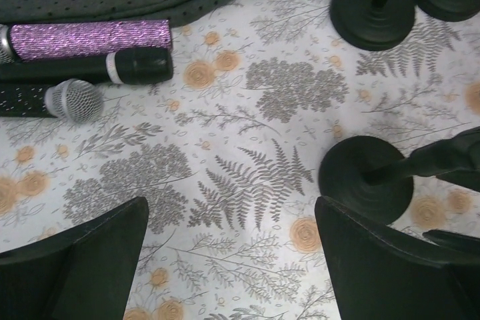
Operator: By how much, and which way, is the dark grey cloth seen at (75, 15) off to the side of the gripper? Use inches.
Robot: Just about 8.0 in left.
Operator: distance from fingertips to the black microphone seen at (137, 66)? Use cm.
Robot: Close to 24.8 cm.
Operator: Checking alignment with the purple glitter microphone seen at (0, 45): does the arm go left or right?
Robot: left
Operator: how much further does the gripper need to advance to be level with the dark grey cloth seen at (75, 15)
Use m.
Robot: That'd be 0.289 m.
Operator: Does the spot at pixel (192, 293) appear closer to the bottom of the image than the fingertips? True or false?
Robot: True.
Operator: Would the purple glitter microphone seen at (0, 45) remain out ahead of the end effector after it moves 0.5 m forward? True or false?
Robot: false
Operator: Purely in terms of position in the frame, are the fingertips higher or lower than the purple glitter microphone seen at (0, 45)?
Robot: The fingertips are lower in the frame.
